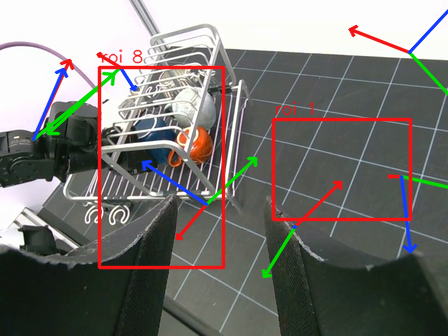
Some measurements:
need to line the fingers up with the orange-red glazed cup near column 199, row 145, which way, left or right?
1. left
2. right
1.
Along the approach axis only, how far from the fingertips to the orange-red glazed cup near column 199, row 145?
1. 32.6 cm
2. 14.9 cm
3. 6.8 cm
1.
